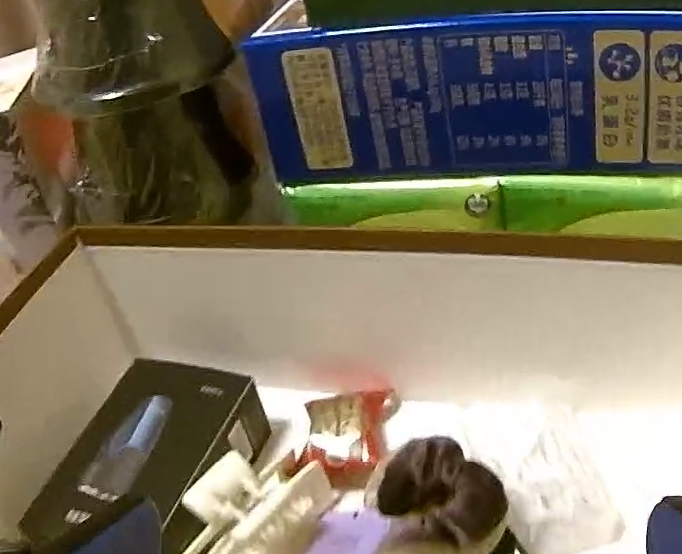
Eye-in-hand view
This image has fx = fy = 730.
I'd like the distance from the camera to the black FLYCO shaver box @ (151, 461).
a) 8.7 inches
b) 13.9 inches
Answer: b)
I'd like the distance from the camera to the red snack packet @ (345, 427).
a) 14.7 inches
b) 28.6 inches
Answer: a)
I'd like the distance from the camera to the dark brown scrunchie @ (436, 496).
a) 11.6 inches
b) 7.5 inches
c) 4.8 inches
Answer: a)
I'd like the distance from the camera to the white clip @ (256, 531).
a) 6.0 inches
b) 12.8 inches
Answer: b)
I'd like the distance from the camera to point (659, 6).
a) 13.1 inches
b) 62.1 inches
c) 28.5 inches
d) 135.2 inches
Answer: a)
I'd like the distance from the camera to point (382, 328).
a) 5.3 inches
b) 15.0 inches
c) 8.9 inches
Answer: b)
